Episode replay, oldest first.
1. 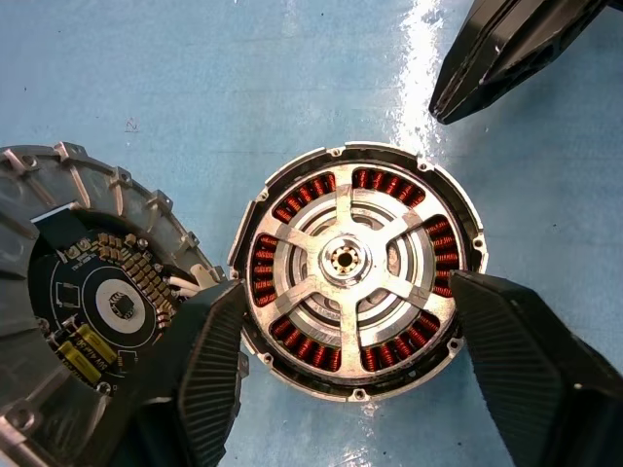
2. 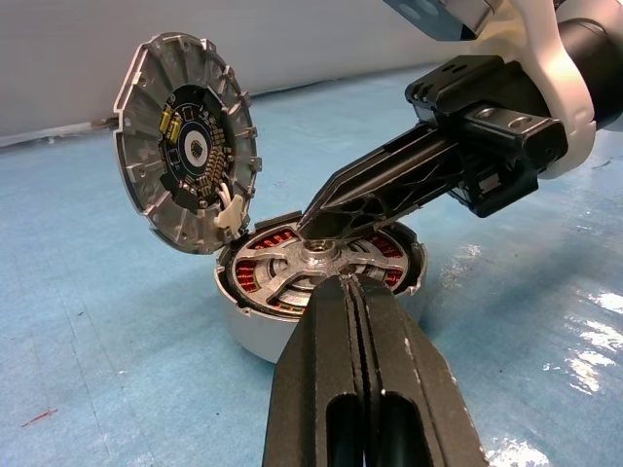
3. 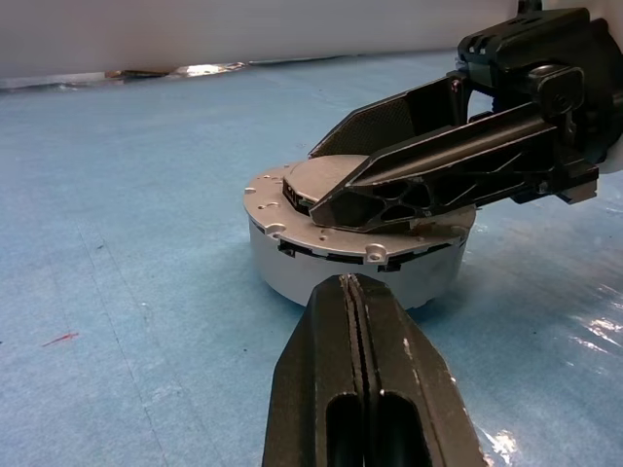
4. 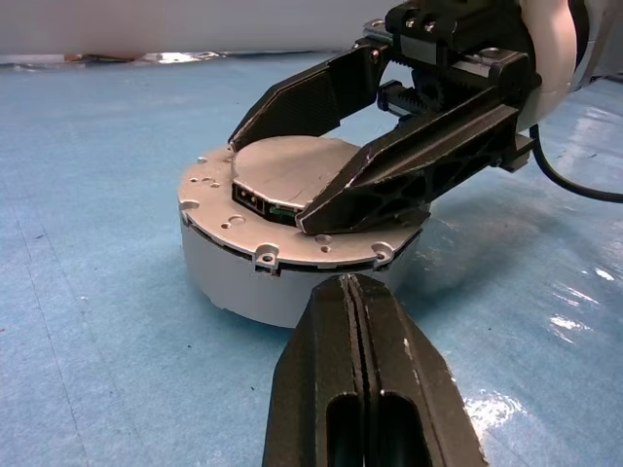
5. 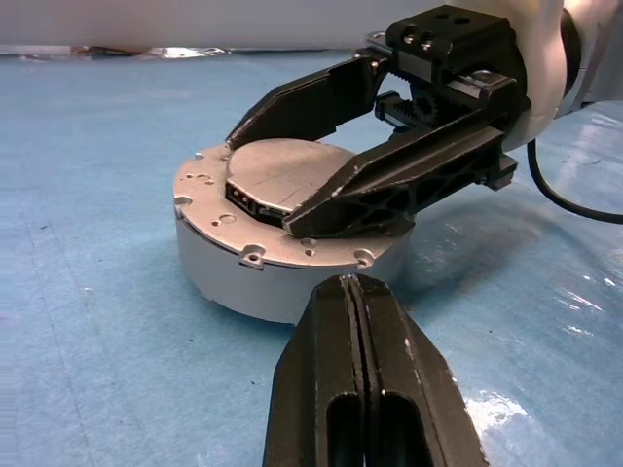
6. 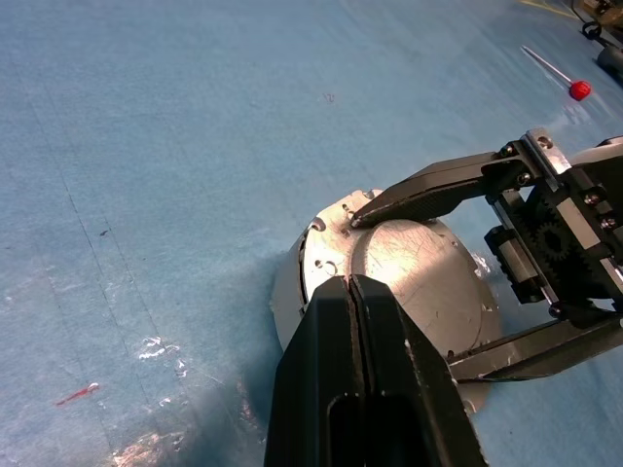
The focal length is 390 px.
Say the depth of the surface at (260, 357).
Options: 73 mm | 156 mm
156 mm
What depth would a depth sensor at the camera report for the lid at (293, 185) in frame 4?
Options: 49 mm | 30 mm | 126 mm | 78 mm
126 mm
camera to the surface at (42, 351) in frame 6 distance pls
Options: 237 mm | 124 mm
124 mm
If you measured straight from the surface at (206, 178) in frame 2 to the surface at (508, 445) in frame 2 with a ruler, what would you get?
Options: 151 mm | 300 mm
151 mm
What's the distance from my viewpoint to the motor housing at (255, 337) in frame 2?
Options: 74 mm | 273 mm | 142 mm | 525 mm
142 mm
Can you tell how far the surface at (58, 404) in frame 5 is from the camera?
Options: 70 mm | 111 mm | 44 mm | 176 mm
111 mm
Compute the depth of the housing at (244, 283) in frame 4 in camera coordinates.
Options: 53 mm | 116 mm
116 mm
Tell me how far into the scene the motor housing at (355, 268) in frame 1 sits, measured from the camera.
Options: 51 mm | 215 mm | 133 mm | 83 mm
133 mm
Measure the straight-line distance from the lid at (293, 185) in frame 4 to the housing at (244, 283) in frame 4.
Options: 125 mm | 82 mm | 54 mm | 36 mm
36 mm
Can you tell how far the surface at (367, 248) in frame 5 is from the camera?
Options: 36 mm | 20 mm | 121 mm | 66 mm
121 mm
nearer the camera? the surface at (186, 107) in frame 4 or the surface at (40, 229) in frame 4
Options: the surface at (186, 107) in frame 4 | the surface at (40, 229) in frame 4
the surface at (40, 229) in frame 4
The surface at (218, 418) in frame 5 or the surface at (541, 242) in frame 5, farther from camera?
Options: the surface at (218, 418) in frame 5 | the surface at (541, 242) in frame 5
the surface at (541, 242) in frame 5
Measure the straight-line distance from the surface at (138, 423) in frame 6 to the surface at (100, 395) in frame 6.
16 mm
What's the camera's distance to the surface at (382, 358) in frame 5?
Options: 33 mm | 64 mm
64 mm
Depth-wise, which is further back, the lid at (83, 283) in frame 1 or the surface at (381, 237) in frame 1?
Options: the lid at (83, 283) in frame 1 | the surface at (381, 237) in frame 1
the surface at (381, 237) in frame 1
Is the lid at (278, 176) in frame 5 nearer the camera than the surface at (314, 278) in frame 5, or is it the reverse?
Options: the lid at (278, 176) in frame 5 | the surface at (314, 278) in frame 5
the surface at (314, 278) in frame 5
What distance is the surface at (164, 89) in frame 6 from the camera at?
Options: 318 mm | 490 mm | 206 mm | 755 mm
206 mm
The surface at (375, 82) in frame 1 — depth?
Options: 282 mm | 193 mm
193 mm
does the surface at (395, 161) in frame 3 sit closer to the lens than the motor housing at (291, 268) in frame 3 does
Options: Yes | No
Yes
